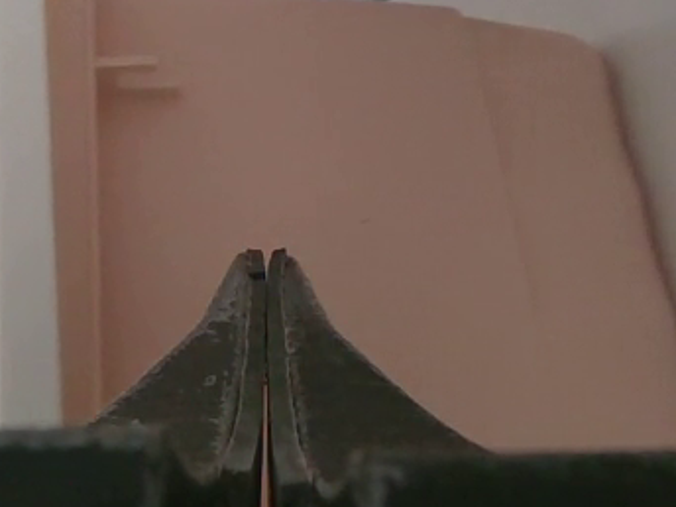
Please tell me the depth of the spot at <179, 136> as seen from the camera.
[A] 741 mm
[B] 261 mm
[C] 155 mm
[D] 440 mm

[C]

What is the distance between the camera and the spot at <627, 136>?
[A] 209 mm
[B] 142 mm
[C] 96 mm

[A]

Is the spot at <38, 215> more in the foreground than the spot at <299, 65>?
[A] Yes
[B] No

[A]

Would you say the spot at <498, 372> or the spot at <651, 221> is farther from the camera?
[A] the spot at <498, 372>
[B] the spot at <651, 221>

[B]

is the spot at <574, 193> closer than 300 mm to the camera
[A] No
[B] Yes

[B]

